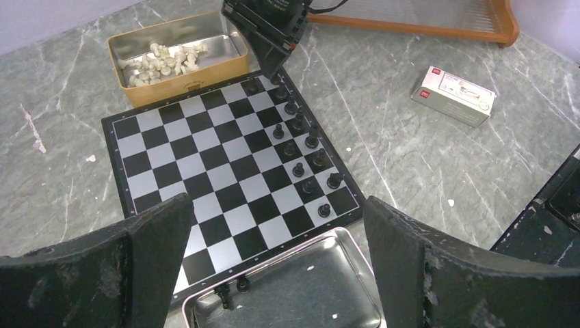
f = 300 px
**Question:** Sanity check: how long is the small white box really? (Unit: millimeters) Answer in a sentence.
**Answer:** The maximum extent of the small white box is roughly 114 mm.

**Question:** What does the small white box measure across? (Unit: millimeters) Answer in a sentence.
**Answer:** The width of the small white box is 61 mm.

**Question:** the depth at the small white box? (Unit: millimeters) Answer in a sentence.
**Answer:** From the viewpoint of this photo, the small white box is 453 mm away.

**Question:** If you stretched a string from the silver tray at (321, 294) straight to the gold tin at (198, 74), how long would it be? (Unit: millimeters) Answer in a sentence.
**Answer:** The estimated distance from the gold tin to the silver tray is 343 mm.

**Question:** How much distance separates the camera from the silver tray? (Unit: millimeters) Answer in a sentence.
**Answer:** The silver tray is at a depth of 343 mm.

